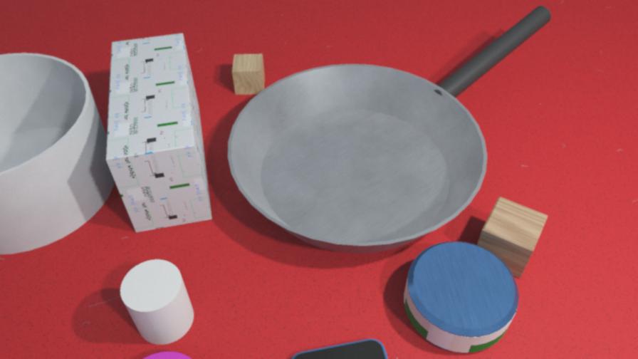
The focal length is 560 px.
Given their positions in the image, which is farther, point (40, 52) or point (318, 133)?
point (40, 52)

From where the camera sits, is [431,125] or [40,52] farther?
[40,52]

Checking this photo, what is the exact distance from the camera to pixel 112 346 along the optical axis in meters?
0.433

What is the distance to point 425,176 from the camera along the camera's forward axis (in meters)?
0.546

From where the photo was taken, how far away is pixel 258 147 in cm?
55.9

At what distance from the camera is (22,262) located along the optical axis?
1.594 feet

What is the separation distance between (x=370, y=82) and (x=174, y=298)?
0.320m

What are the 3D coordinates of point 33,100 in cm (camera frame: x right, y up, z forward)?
(-29.3, 8.1, 57.0)

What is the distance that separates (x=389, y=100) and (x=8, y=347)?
0.420 m

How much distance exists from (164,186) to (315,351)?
0.610 ft

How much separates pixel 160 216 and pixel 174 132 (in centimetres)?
8.6

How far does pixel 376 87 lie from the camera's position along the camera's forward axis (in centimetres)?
60.3

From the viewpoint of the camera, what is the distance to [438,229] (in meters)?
0.507

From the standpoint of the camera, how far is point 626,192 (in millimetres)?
535

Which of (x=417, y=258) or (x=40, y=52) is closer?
(x=417, y=258)

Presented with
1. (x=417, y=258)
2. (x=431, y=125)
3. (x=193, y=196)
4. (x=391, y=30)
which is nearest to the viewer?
(x=417, y=258)

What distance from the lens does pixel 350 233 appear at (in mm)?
499

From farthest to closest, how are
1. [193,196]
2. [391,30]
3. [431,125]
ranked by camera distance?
[391,30], [431,125], [193,196]

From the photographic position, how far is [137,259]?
48.7 centimetres

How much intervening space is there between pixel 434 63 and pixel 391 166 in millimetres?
188

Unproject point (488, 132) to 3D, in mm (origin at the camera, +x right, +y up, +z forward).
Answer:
(180, 51, 593)

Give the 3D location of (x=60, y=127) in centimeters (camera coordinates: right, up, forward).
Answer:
(-27.8, 5.5, 59.7)
